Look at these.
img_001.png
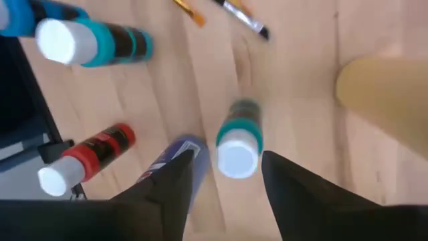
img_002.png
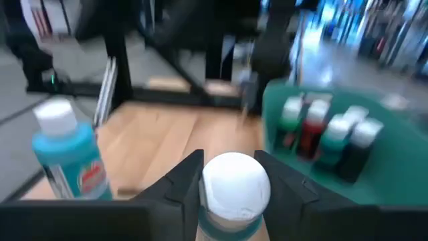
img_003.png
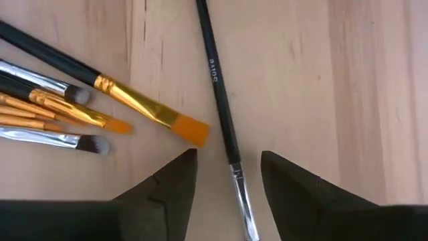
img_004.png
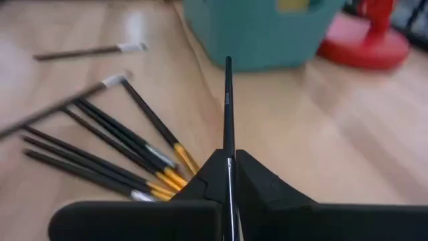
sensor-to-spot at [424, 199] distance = 6.5 in
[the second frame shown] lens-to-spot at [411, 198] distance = 10.3 in
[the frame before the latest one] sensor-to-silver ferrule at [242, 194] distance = 4.4 in
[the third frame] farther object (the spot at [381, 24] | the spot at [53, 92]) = the spot at [381, 24]
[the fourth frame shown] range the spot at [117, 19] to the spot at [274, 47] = 12.0 in
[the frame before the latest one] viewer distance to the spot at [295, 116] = 4.6 in
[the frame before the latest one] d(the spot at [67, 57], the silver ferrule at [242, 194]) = 4.2 in
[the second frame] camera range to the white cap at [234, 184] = 3.2 in
